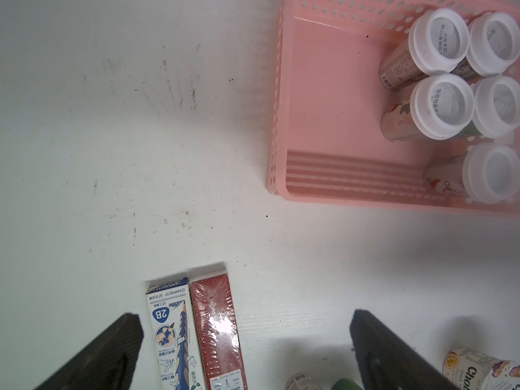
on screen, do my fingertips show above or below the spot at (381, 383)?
Above

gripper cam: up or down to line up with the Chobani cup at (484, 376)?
Down

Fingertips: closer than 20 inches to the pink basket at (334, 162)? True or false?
True

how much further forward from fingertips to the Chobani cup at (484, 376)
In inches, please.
Approx. 3.9 inches

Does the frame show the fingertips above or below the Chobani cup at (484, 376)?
Above

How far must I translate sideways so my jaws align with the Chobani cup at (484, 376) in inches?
12.4 inches to the right

